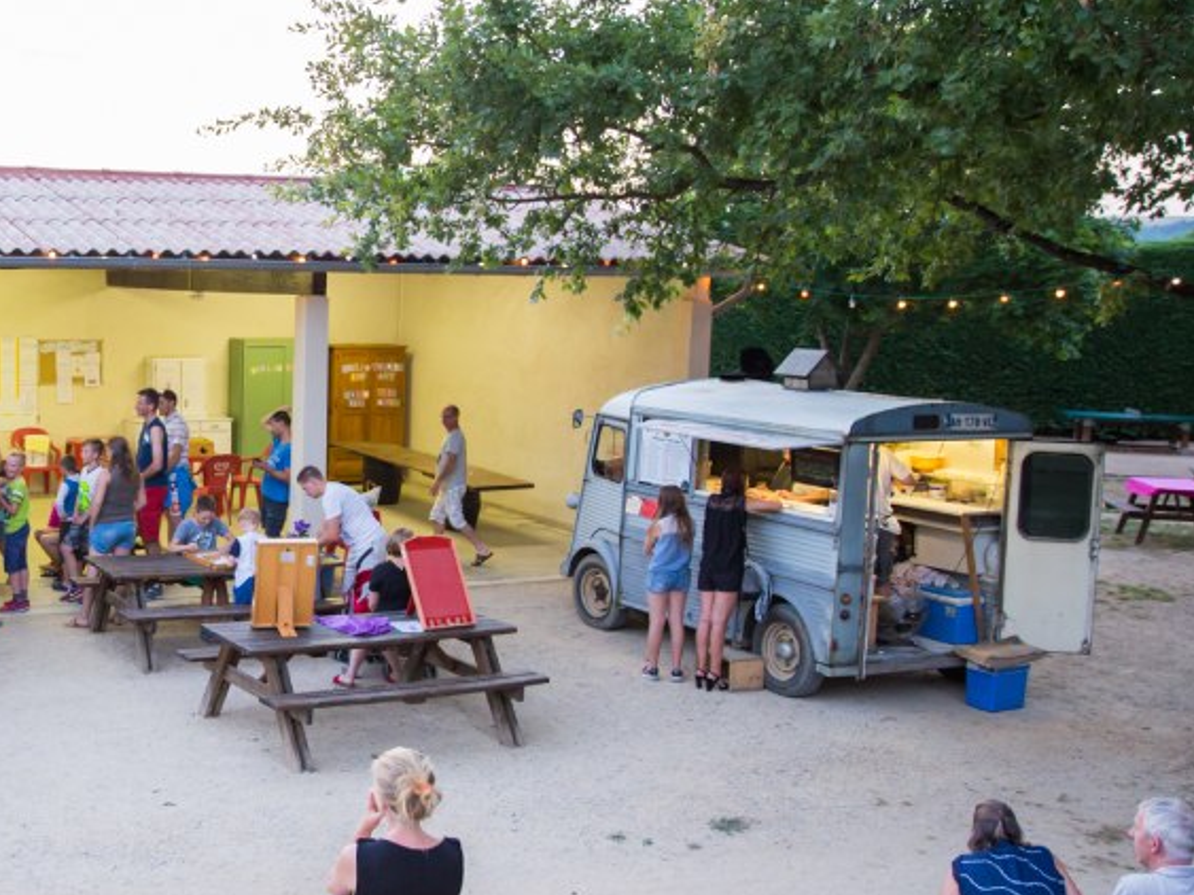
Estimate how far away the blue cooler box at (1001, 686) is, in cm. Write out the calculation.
Endpoints: (964, 688), (1027, 688)
Actual size: about 41.2 cm
Size in the image = 1027 - 964 = 63 px
Focal length: about 1840 px
Depth = focal length * actual size / size in the image = 1840 * 41.2 / 63 = 1203.3 cm
